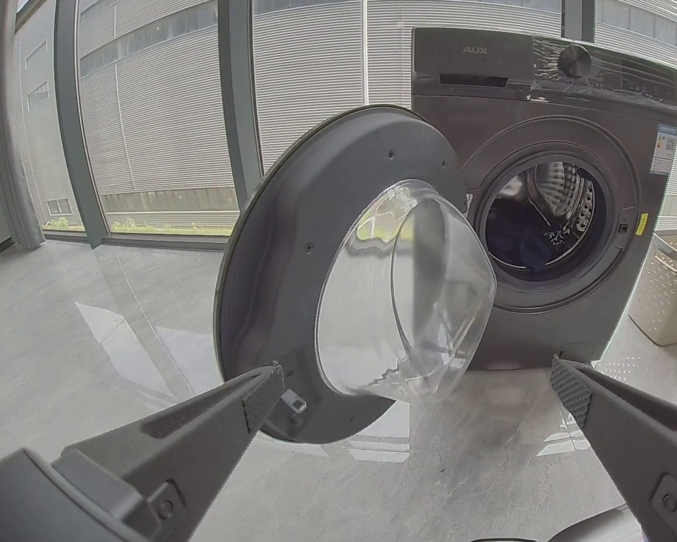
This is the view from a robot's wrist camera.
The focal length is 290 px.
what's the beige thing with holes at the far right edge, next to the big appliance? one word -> Basket
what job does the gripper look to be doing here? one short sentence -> It seems to be doing laundry, with the gripper in front of an open front-loading washer.
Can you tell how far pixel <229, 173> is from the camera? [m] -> 1.430 meters
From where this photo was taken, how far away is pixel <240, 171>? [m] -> 1.244 meters
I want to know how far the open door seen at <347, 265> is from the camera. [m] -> 0.270 meters
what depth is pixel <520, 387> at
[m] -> 0.663 meters
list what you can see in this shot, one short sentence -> A dark washing machine with its round door open, two gripper jaws, a beige basket, a shiny grey tiled floor and tall windows.
